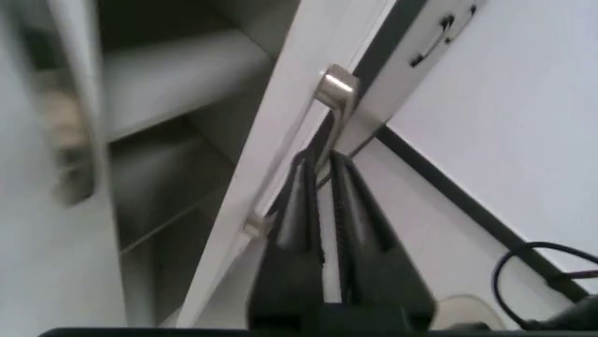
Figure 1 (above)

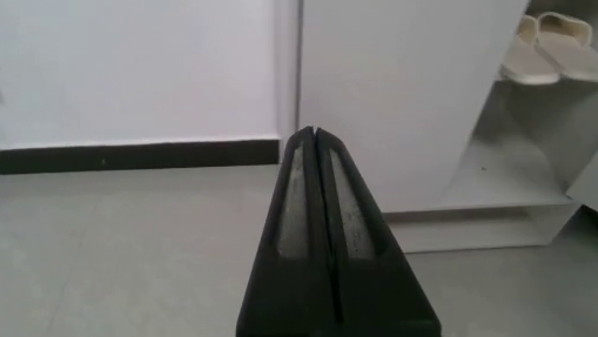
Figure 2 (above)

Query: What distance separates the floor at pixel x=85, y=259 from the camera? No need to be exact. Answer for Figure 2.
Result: 61 cm.
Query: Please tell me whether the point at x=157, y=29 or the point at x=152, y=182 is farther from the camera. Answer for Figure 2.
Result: The point at x=152, y=182.
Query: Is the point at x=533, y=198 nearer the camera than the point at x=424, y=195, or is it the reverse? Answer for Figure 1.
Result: The point at x=533, y=198.
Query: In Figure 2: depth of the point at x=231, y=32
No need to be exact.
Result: 58 cm.
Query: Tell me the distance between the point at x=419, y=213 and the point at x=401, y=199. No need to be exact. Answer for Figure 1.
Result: 8 cm.
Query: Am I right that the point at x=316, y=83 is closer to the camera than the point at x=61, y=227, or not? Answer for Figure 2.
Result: Yes.
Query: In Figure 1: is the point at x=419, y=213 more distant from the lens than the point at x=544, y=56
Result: Yes.
